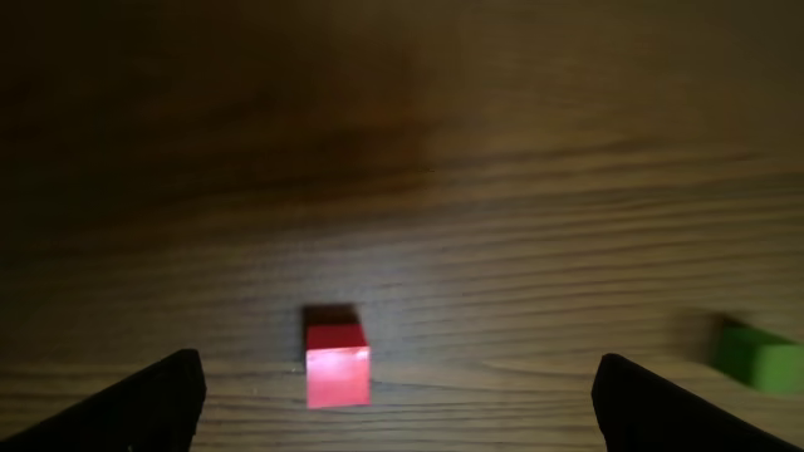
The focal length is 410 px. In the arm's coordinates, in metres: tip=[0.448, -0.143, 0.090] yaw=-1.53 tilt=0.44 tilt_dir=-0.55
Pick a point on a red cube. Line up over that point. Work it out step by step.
Red cube: pixel (336, 340)
Going straight down, the gripper lands at: (354, 281)
Gap right in the picture ≈ -0.009 m
Gap up in the picture ≈ -0.022 m
Picture right, in the arm's axes = (cos(yaw), sin(yaw)) = (cos(-1.53), sin(-1.53)) = (0.041, -0.999)
Picture up, in the arm's axes = (-sin(yaw), cos(yaw)) = (0.999, 0.041)
Move = gap right × picture right + gap up × picture up = -0.009 × (0.041, -0.999) + (-0.022) × (0.999, 0.041) = (-0.022, 0.008) m
New position = tip + move = (0.448, -0.143) + (-0.022, 0.008) = (0.426, -0.135) m
Length of the move = √((-0.022)² + 0.008²) = 0.023 m
Lined up before the move (within 0.02 m)? 0.023 ≥ 0.02, so no
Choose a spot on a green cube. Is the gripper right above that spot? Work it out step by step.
Green cube: pixel (760, 358)
Going straight down, the gripper lands at: (354, 281)
Gap right in the picture ≈ 0.209 m
Gap up in the picture ≈ -0.044 m
Picture right, in the arm's axes = (cos(yaw), sin(yaw)) = (cos(-1.53), sin(-1.53)) = (0.041, -0.999)
Picture up, in the arm's axes = (-sin(yaw), cos(yaw)) = (0.999, 0.041)
Move = gap right × picture right + gap up × picture up = 0.209 × (0.041, -0.999) + (-0.044) × (0.999, 0.041) = (-0.035, -0.211) m
New position = tip + move = (0.448, -0.143) + (-0.035, -0.211) = (0.413, -0.354) m
Length of the move = √((-0.035)² + (-0.211)²) = 0.214 m
Lined up (within 0.02 m)? 0.214 ≥ 0.02, so no
